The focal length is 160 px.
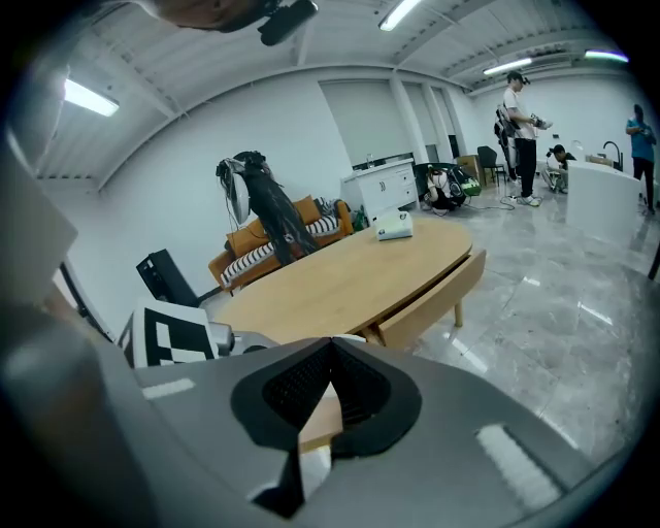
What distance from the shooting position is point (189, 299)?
1937mm

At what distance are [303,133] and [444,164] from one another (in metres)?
1.978

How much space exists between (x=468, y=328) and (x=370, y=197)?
1.744m

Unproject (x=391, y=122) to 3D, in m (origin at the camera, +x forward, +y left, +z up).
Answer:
(2.060, -1.007, 2.441)

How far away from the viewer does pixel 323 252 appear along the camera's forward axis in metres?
0.675

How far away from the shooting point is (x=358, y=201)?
1.996m

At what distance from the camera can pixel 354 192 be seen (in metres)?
1.959

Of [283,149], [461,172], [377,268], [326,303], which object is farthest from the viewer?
[283,149]

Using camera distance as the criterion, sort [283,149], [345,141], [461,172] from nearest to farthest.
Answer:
[461,172] → [283,149] → [345,141]

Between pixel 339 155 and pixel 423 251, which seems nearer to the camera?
pixel 423 251

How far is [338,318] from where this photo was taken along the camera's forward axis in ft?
1.012

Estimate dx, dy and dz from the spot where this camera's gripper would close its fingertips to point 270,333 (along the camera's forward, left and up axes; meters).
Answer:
(0.224, 0.139, -0.112)

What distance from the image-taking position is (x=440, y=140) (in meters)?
2.355

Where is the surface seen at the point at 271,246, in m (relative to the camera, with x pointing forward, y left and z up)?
(1.600, 0.659, 0.170)

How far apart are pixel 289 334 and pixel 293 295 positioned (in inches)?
5.84

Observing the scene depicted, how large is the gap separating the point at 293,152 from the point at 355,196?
1.037 metres

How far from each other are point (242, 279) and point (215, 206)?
113.4 cm

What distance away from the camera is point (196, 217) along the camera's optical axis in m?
1.677

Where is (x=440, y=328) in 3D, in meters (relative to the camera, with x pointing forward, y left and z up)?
(0.588, -0.483, -0.295)

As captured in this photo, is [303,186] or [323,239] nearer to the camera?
[323,239]

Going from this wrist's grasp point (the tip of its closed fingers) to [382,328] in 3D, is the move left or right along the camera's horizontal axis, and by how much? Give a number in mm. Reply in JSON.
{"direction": "right", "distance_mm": 97}

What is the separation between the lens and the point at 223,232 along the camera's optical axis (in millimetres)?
1869

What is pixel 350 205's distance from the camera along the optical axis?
225.3cm

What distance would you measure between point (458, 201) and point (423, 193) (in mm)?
1134

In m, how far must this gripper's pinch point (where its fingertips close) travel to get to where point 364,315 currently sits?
0.204

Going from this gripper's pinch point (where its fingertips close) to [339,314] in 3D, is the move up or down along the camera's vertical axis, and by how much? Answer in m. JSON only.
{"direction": "down", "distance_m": 0.055}
